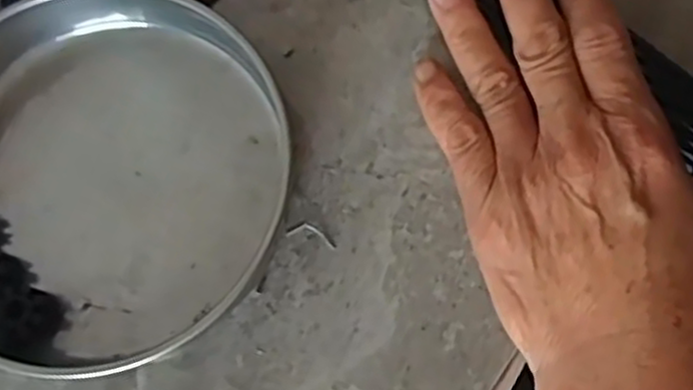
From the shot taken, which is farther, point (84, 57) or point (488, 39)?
point (84, 57)

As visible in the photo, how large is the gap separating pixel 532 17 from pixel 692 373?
13.4cm

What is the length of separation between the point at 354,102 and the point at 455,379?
4.45 inches

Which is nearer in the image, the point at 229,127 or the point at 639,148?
the point at 639,148

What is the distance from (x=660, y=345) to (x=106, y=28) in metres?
0.24

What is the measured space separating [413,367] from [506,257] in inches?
2.13

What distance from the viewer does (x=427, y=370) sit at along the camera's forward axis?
270 mm

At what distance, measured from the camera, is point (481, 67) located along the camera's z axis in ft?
0.90

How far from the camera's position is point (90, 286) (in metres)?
0.30

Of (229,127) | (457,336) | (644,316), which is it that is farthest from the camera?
(229,127)

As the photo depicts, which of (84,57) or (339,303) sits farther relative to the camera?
(84,57)

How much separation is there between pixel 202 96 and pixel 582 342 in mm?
173

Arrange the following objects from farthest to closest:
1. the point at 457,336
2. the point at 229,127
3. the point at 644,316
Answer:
the point at 229,127, the point at 457,336, the point at 644,316

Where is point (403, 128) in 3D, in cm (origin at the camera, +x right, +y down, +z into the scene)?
(2.3, -2.6, 29.6)

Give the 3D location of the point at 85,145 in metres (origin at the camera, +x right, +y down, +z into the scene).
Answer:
(-0.100, -0.019, 0.312)

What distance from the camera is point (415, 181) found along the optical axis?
289mm

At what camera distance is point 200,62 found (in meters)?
0.31

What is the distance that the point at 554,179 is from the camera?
0.24 m

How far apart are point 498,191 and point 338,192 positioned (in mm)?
66

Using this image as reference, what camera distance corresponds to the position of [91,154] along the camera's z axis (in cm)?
31.2

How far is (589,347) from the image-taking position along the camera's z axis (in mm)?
233

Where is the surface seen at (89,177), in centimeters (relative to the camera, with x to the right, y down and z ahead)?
(-9.7, -0.6, 31.0)

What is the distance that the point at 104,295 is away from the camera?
296mm
